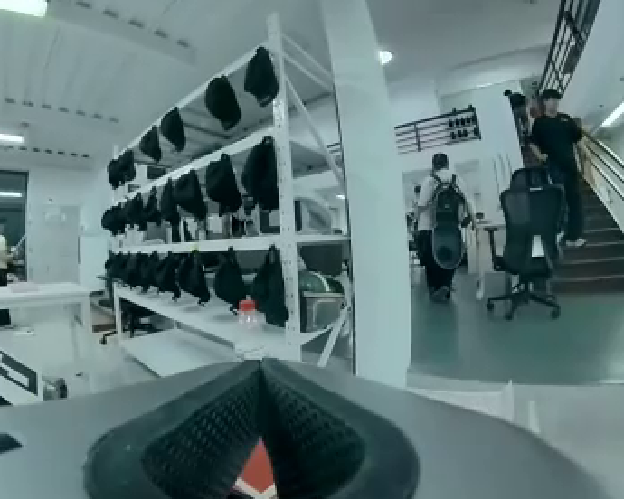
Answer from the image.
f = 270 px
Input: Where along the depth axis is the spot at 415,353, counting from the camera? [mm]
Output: About 1709 millimetres from the camera.
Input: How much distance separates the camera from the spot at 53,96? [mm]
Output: Roughly 2032 millimetres.
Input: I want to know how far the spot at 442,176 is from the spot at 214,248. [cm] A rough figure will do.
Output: They're about 248 centimetres apart.
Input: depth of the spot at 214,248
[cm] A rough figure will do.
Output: The spot at 214,248 sits about 119 centimetres away.
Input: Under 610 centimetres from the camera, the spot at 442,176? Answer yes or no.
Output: Yes
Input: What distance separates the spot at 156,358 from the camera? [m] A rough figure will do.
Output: It's about 1.91 metres away.
